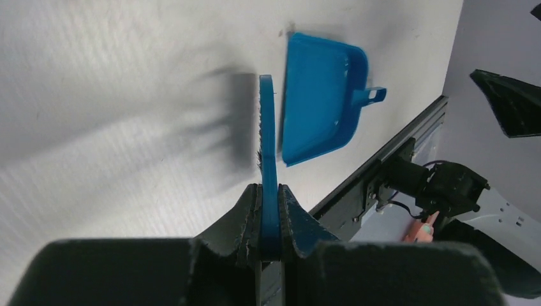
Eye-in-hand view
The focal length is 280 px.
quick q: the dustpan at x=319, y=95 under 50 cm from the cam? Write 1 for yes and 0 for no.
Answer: 1
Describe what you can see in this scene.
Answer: A dark gripper holds a narrow blue object over a pale tabletop, with a blue dustpan lying nearby. Past the table's edge on the right there is some black equipment and a light-coloured background.
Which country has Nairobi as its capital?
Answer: Nairobi is the capital of Kenya.
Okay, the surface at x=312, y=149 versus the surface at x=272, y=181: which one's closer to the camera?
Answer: The surface at x=272, y=181.
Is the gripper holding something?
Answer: Yes, there is a thin item between its jaws.
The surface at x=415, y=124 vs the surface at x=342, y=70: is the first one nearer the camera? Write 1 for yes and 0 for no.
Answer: 0
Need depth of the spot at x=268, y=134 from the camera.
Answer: About 13.9 cm.
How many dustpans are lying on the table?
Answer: There is one dustpan on the table.
